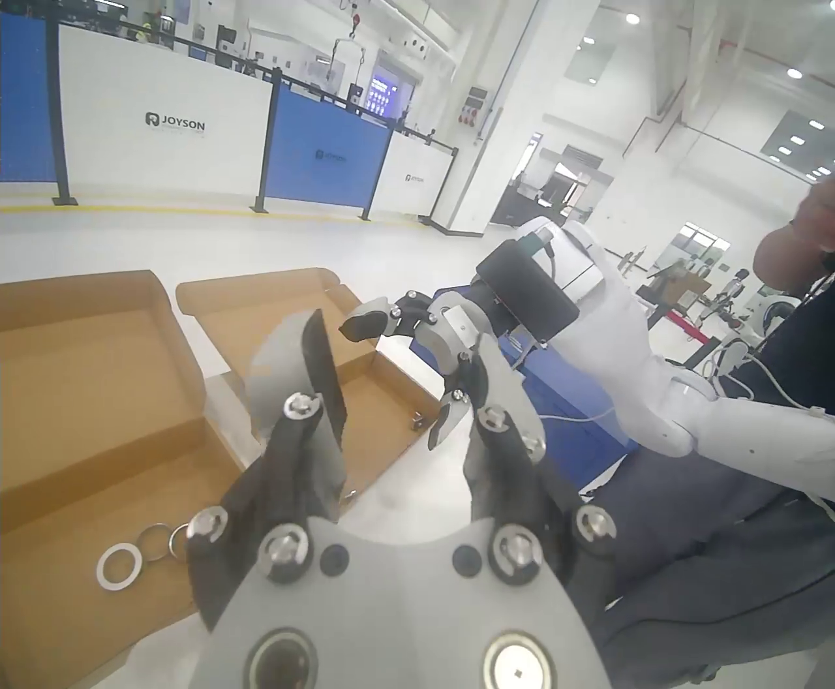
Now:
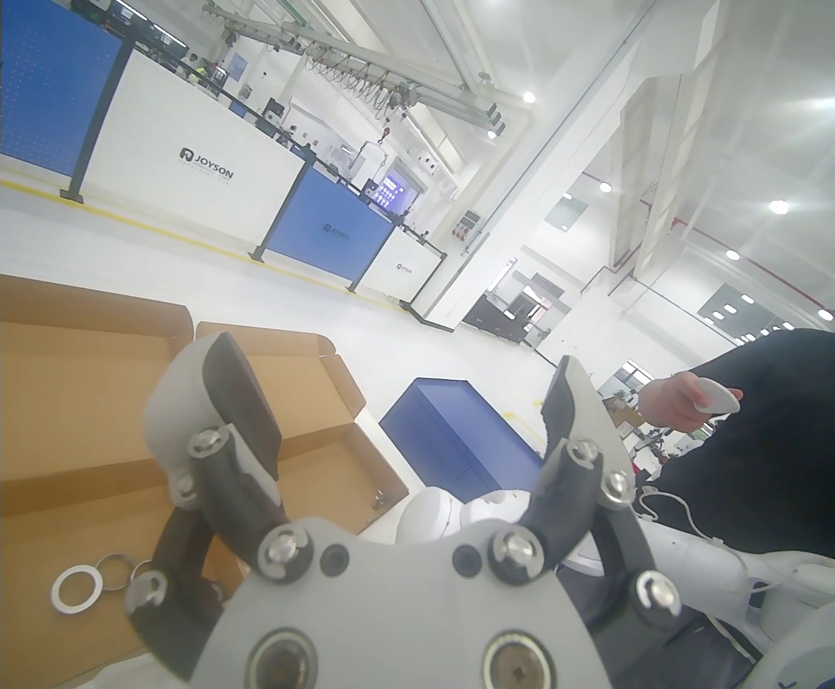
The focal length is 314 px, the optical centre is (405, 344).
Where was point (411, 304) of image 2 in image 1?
[431, 217]
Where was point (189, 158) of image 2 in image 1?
[156, 122]
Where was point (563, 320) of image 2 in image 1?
[606, 194]
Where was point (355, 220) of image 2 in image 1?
[348, 137]
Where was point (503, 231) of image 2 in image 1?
[518, 102]
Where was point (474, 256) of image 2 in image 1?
[489, 141]
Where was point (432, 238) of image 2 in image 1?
[438, 134]
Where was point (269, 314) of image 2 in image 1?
[287, 264]
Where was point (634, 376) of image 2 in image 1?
[694, 239]
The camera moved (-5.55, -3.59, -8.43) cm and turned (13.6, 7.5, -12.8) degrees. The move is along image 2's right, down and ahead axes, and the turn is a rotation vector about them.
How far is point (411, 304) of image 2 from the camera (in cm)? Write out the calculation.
Match in image 1: (431, 217)
Lens distortion: small
Corrected for the turn = (431, 217) rotated by (-13.6, -7.5, 12.8) degrees = (407, 301)
Shift in x = 407 - 411 = -4 px, too small to triangulate
Estimated depth: about 504.7 cm
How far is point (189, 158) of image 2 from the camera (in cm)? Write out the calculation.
Match in image 1: (156, 122)
Lens distortion: too large to triangulate
Estimated depth: about 225.7 cm
